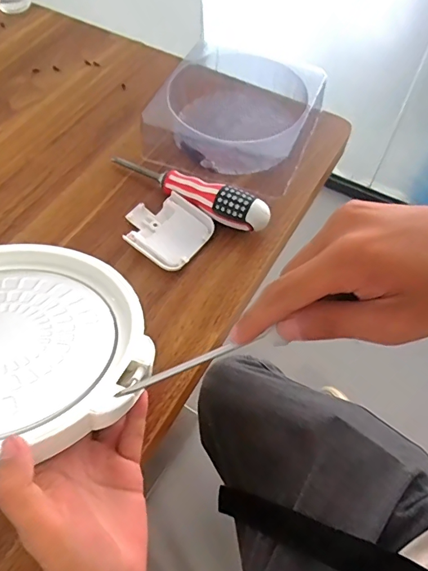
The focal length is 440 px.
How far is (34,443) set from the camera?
0.254 metres

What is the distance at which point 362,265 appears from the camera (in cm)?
20.8

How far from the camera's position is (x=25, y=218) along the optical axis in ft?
1.455

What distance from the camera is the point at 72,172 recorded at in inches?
18.94

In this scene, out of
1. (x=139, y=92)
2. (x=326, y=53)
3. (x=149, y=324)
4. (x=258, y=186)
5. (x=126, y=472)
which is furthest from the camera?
(x=326, y=53)

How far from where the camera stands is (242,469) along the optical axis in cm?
56.9

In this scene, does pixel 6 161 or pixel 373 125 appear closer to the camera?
pixel 6 161

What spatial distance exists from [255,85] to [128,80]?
0.163 m

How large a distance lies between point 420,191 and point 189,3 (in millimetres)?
848

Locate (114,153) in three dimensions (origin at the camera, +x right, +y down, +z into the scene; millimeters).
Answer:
(-112, -148, 496)

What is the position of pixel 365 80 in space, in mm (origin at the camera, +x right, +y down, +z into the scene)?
(428, -578, 1244)

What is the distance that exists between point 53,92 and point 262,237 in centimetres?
33.4

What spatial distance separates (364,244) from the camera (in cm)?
20.5

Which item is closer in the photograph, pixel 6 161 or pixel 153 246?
pixel 153 246

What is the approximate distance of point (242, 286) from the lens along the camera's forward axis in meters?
0.405

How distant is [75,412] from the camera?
26.9 centimetres

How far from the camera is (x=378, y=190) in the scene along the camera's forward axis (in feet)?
4.630

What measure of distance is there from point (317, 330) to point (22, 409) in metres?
0.187

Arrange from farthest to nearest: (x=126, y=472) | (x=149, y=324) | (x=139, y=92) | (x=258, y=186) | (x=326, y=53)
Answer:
(x=326, y=53), (x=139, y=92), (x=258, y=186), (x=149, y=324), (x=126, y=472)

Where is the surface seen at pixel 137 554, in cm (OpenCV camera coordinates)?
(-4.8, 17.0, 27.9)

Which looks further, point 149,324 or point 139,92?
point 139,92

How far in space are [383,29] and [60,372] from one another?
48.83 inches

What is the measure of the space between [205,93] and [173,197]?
20.3 cm
